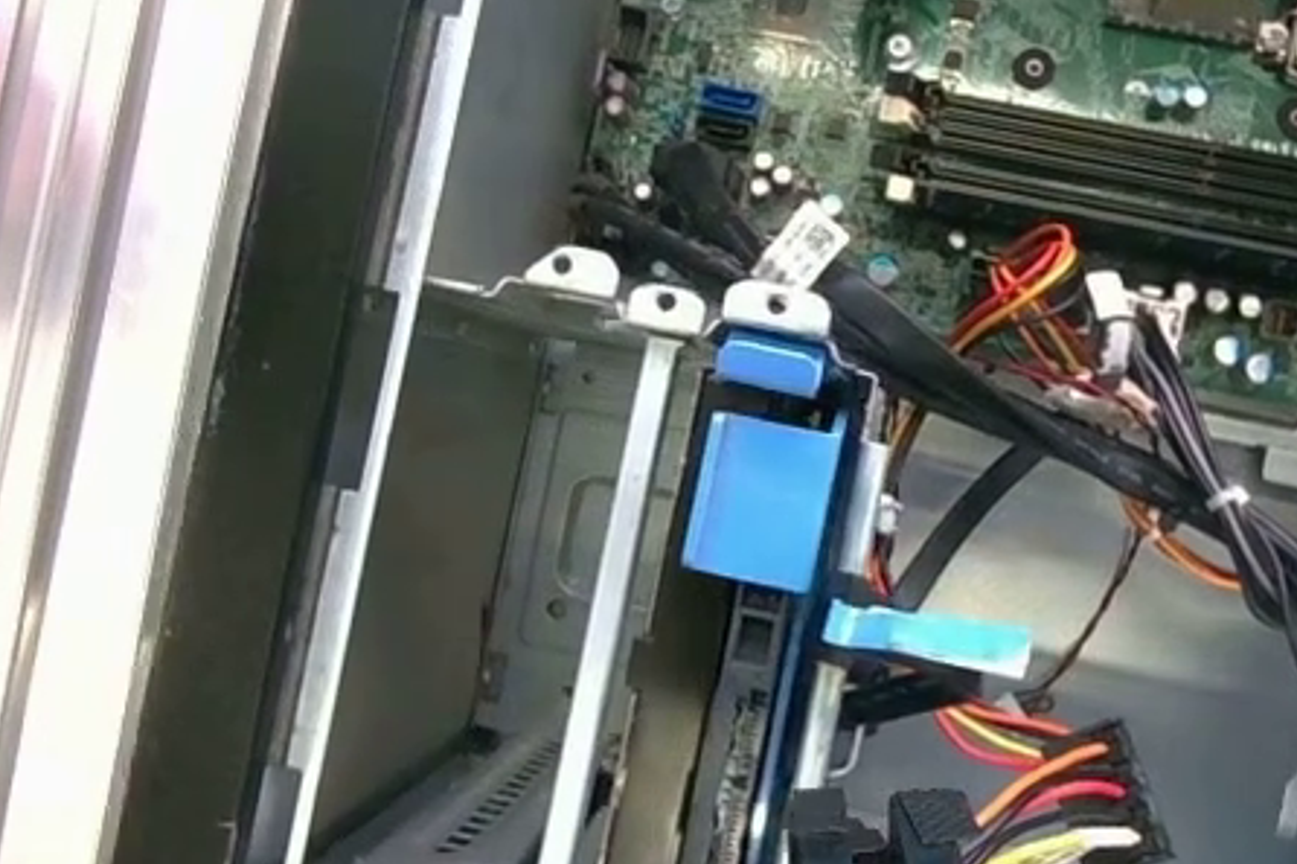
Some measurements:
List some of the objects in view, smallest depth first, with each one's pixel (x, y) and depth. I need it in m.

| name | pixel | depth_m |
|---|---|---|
| blue plastic drive latch | [998, 650] | 0.182 |
| perforated metal bracket | [751, 304] | 0.186 |
| blue plastic drive latch | [766, 493] | 0.186 |
| perforated metal bracket | [670, 312] | 0.187 |
| perforated metal bracket | [571, 269] | 0.188 |
| black cable bundle | [914, 586] | 0.293 |

